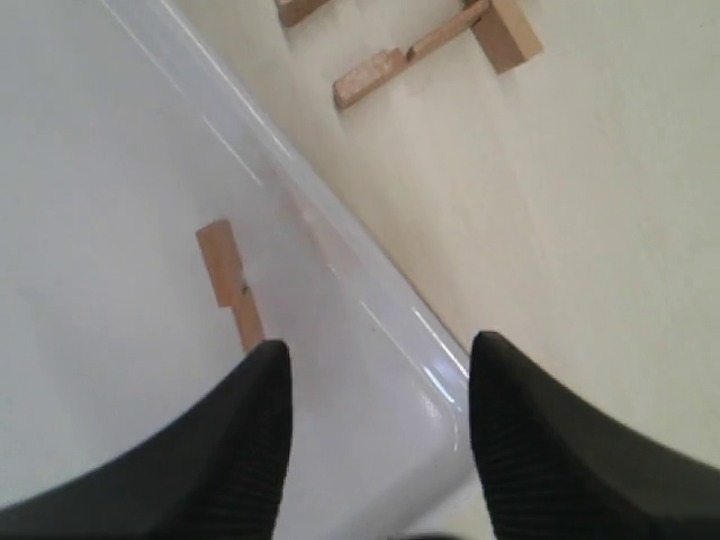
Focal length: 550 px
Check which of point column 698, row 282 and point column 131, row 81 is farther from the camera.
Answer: point column 698, row 282
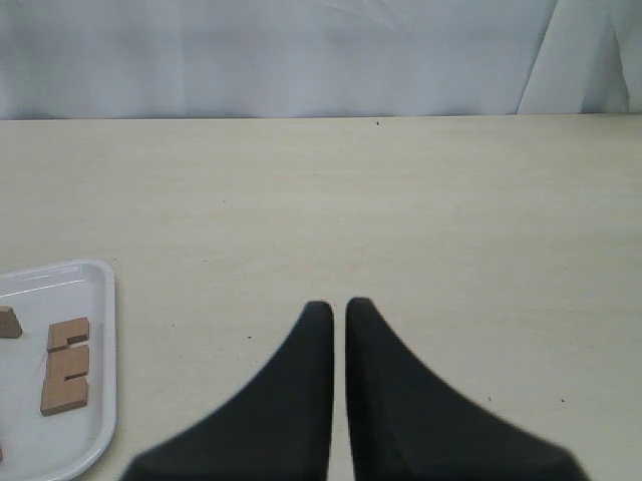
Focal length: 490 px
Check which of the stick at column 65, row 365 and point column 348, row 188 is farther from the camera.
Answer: point column 348, row 188
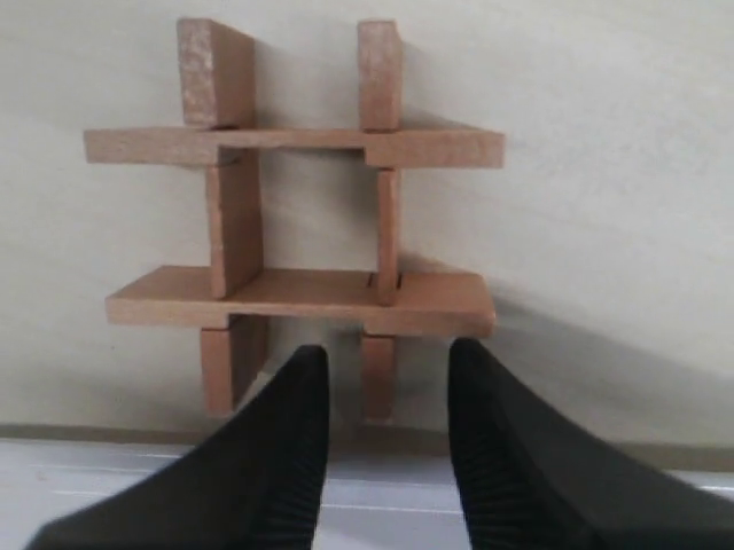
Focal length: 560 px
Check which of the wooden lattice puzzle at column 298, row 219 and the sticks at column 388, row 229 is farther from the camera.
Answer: the wooden lattice puzzle
